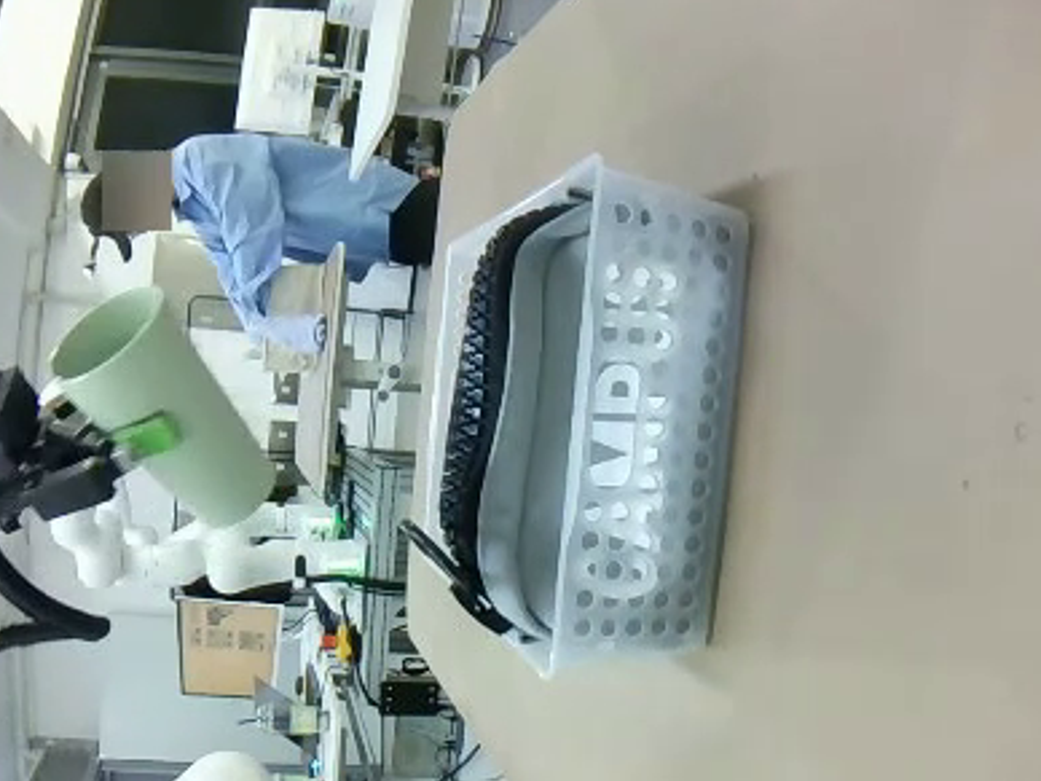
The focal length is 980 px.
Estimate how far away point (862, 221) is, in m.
0.33
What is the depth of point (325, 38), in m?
2.71
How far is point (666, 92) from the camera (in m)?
0.52
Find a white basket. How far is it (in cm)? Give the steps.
Location: (664, 258)
Edge pixels: (555, 670), (604, 168)
Span in pixels = sqrt((604 - 555)^2 + (670 - 168)^2) = 504 px
Real span ≈ 20.0 cm
Depth = focal length * real span / span in pixels = 980 * 20.0 / 504 = 38.9 cm
